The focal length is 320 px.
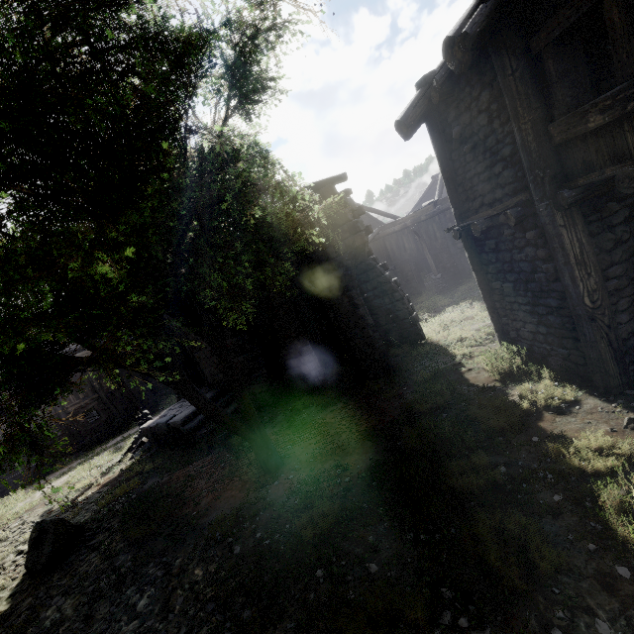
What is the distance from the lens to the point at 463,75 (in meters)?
6.09

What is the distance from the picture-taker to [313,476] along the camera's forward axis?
6.53 metres

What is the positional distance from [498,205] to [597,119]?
236 cm

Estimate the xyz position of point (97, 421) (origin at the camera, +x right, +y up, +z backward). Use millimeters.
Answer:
(-15088, -7186, -21797)

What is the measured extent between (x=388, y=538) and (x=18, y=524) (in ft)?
44.4

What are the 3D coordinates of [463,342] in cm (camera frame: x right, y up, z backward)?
(542, -94, -1176)

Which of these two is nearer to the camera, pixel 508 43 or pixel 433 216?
pixel 508 43

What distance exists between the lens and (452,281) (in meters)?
22.1

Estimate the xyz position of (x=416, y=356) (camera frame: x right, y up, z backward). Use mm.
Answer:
(3595, -1413, -11445)

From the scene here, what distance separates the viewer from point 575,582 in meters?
3.29

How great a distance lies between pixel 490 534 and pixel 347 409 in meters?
5.79

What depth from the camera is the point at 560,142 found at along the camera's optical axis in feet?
15.8

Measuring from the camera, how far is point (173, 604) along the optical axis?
5016mm

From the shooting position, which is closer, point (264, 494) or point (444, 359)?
point (264, 494)

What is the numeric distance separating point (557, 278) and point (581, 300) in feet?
1.97

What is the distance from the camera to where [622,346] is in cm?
543

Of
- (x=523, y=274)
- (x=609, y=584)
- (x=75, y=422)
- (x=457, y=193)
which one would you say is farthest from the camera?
(x=75, y=422)

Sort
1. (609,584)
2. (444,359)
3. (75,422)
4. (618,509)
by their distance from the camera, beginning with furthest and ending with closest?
(75,422) > (444,359) > (618,509) > (609,584)

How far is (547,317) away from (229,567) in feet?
24.6

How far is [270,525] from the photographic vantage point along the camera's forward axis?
579 centimetres

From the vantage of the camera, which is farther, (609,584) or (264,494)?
(264,494)

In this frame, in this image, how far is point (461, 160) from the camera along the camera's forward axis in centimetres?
715

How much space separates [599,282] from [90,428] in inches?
1062
